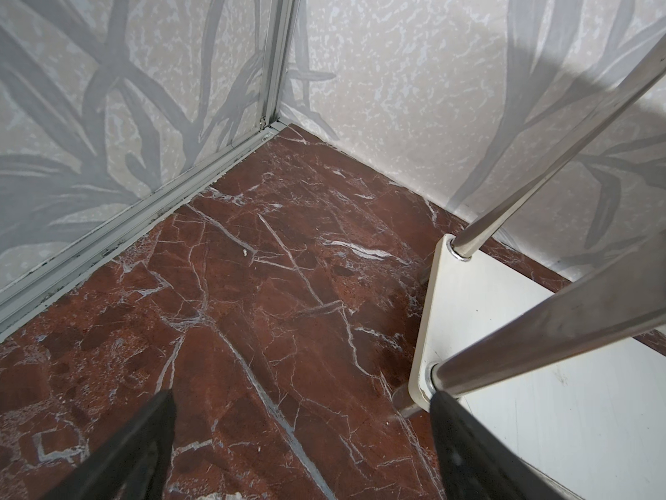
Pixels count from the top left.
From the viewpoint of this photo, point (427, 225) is 18.6in away.
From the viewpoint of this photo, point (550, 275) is 19.9in away.
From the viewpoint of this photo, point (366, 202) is 17.9in away.
